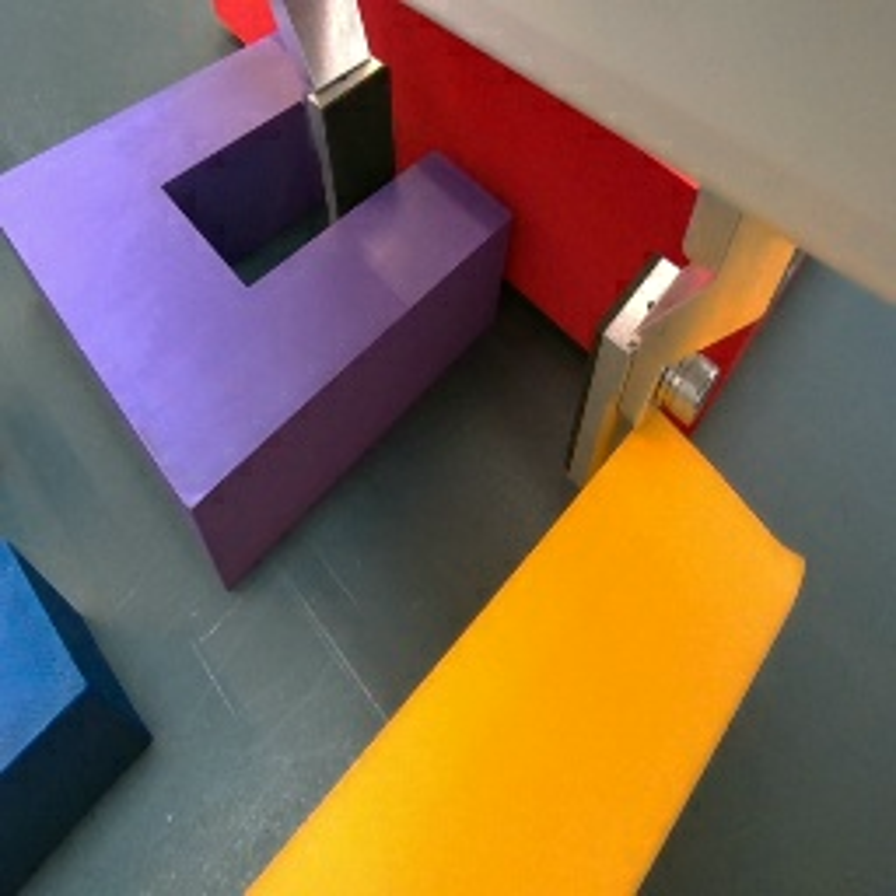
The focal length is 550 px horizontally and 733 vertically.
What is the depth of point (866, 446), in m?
0.160
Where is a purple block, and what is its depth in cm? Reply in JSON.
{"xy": [250, 404], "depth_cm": 11.6}
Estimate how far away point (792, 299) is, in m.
0.186
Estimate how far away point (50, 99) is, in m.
0.207
